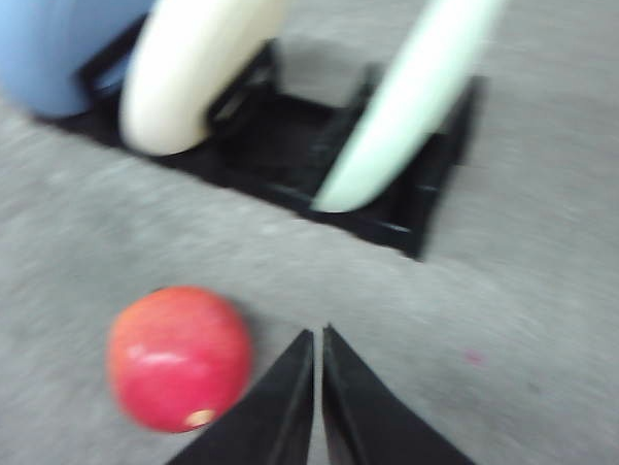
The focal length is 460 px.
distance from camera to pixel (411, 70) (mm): 215
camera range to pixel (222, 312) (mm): 263
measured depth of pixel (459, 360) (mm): 294
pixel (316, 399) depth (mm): 274
